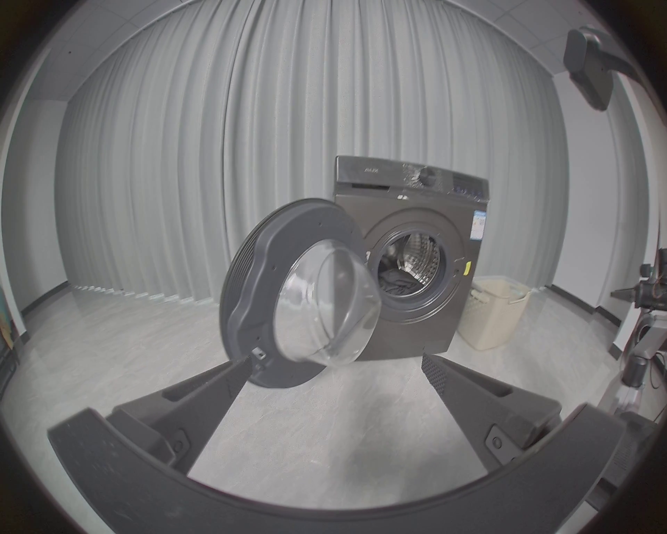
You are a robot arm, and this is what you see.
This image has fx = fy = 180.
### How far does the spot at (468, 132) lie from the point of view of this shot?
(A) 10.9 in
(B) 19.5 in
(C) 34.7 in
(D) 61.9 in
(C)

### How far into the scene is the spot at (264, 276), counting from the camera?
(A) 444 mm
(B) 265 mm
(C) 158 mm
(B)

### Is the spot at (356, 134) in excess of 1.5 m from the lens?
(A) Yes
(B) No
(B)

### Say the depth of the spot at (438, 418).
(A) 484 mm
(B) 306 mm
(A)

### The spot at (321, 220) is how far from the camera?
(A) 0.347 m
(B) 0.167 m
(A)

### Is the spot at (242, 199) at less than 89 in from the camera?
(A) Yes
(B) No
(A)

